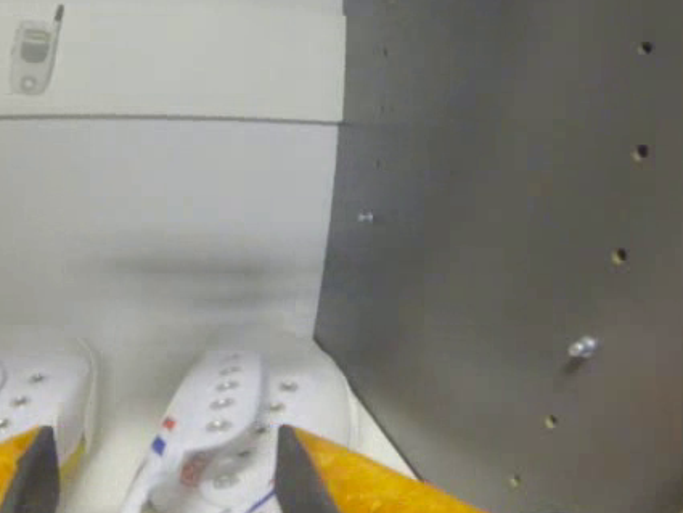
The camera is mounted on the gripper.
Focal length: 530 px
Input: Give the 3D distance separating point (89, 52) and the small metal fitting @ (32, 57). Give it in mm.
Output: Best guess: 32 mm.
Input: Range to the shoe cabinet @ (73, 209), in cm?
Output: The shoe cabinet @ (73, 209) sits about 26.7 cm away.
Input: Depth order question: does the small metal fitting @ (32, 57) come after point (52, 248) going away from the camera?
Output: no
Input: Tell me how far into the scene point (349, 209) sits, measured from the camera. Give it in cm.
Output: 28.7 cm.
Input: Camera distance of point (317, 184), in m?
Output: The depth is 0.315 m.
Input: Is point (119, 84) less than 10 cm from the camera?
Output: no
